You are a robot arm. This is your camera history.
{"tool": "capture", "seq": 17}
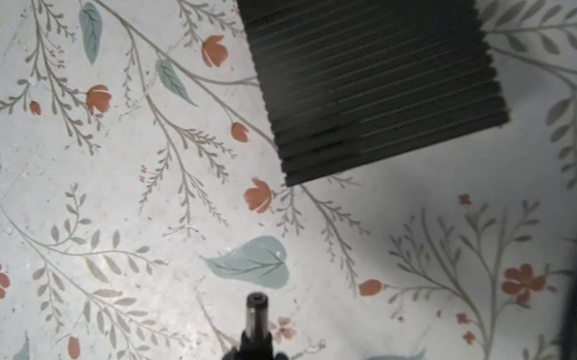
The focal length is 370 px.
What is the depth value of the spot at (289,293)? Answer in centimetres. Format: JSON {"result_cm": 14.7}
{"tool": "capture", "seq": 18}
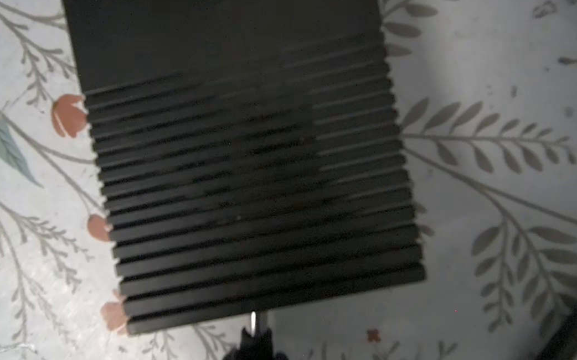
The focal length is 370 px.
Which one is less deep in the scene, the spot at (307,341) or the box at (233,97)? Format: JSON {"result": "box at (233,97)"}
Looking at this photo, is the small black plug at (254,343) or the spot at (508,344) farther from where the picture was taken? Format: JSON {"result": "spot at (508,344)"}
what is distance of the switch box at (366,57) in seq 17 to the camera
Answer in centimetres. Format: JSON {"result_cm": 11.2}
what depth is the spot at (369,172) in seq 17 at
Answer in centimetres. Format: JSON {"result_cm": 14.0}
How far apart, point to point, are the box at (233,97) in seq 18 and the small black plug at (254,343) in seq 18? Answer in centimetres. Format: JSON {"result_cm": 5.6}
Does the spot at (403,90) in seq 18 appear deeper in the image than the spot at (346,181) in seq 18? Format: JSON {"result": true}
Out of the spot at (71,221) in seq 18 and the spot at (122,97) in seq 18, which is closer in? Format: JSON {"result": "spot at (122,97) in seq 18"}
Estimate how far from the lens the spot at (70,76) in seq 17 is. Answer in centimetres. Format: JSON {"result_cm": 14.9}
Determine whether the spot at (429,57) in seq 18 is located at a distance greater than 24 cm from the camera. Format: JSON {"result": false}
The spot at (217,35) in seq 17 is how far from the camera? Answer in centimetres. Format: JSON {"result_cm": 14.1}
